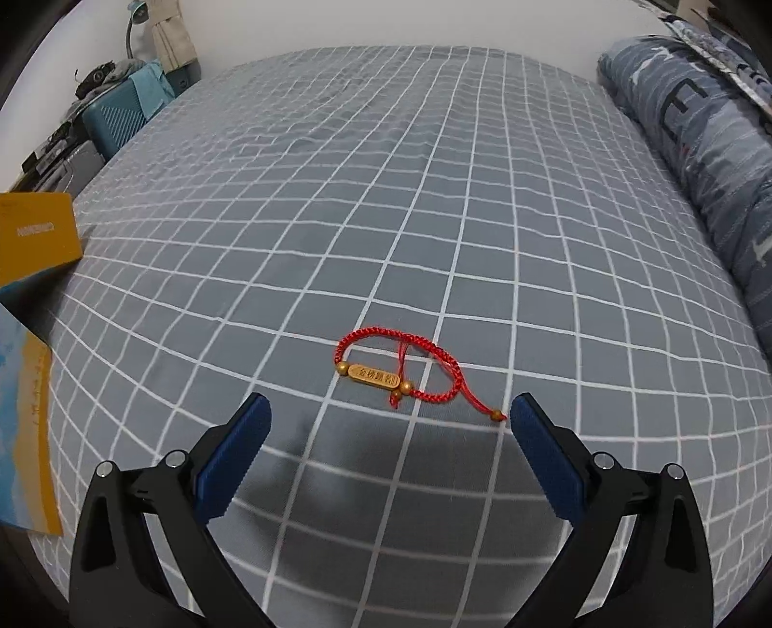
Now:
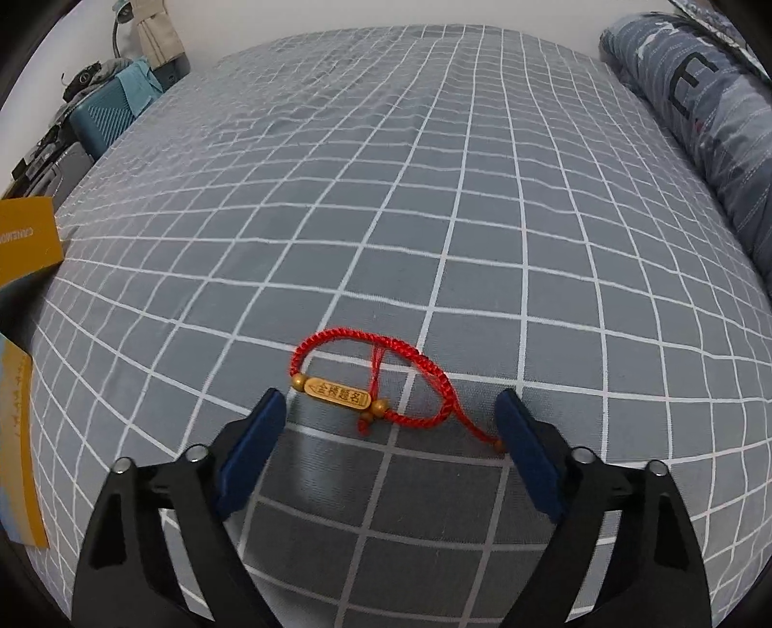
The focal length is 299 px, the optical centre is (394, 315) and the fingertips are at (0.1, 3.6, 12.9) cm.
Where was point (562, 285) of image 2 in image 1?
[546, 298]
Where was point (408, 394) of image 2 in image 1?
[427, 377]
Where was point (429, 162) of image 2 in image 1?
[438, 189]
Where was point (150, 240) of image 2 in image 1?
[184, 245]
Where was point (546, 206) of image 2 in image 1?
[537, 231]
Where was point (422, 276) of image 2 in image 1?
[435, 289]
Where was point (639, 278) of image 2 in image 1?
[613, 292]
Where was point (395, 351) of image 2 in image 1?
[417, 345]
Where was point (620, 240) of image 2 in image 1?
[599, 260]
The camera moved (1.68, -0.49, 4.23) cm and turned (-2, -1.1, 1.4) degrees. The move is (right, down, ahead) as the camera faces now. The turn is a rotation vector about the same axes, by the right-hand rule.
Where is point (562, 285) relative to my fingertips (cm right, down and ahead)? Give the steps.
In image 1: (546, 298)
Lens distortion: too large to triangulate
Estimated depth ≈ 15.6 cm
Right of the camera ≈ 10.0 cm
Down from the camera ≈ -1.7 cm
Offset = (right, down, depth) − fingertips = (10.0, -1.7, 15.6) − (0.1, 3.6, 12.9) = (9.9, -5.3, 2.7) cm
Between the fingers? no
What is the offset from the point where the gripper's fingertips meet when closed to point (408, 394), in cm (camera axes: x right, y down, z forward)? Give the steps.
In image 1: (427, 377)
Lens distortion: small
With the camera's turn undone = (427, 377) rotated by (2, 1.1, -1.4) degrees = (434, 365)
Disparity in y = 365 − 394 = -29 px
Pixels from centre = 365 − 315 = 50 px
Depth = (focal length × move down − pixels from centre × move ahead) ÷ disparity = (299 × (-0.49) − 50 × 4.23) ÷ (-29) = (-146.51 − 211.5) ÷ (-29) = -358.01 ÷ (-29) = 12.3 cm
Right of the camera = (x − centre x) × depth ÷ focal length = (408 − 394) × 12.3 ÷ 299 = 0.6 cm
Down from the camera = (y − centre y) × depth ÷ focal length = (394 − 315) × 12.3 ÷ 299 = 3.2 cm
Offset = (right, down, depth) − fingertips = (0.6, 3.2, 12.3) − (0.1, 3.6, 12.9) = (0.5, -0.4, -0.6) cm
Between the fingers? yes
